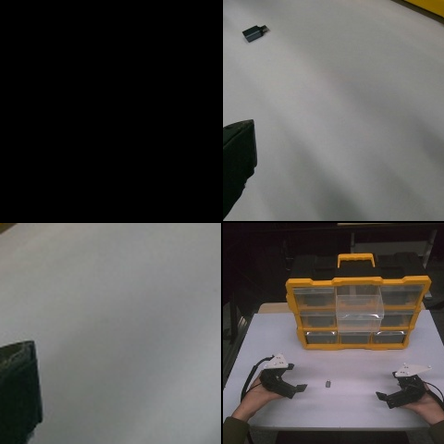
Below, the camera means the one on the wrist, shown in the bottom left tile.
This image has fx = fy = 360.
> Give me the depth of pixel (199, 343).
0.170 m
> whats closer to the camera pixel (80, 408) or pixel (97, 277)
pixel (80, 408)
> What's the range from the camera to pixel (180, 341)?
0.171 m
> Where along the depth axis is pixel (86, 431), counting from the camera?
0.152 m
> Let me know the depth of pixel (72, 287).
0.192 m
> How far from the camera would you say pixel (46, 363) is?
0.170 m
